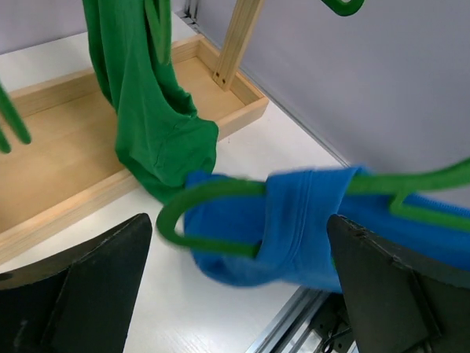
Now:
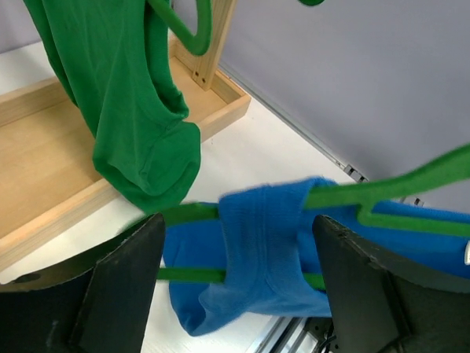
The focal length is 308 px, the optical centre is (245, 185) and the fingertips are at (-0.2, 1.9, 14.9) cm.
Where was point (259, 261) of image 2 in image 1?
[294, 239]
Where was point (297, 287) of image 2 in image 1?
[322, 267]
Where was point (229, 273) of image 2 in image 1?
[263, 248]
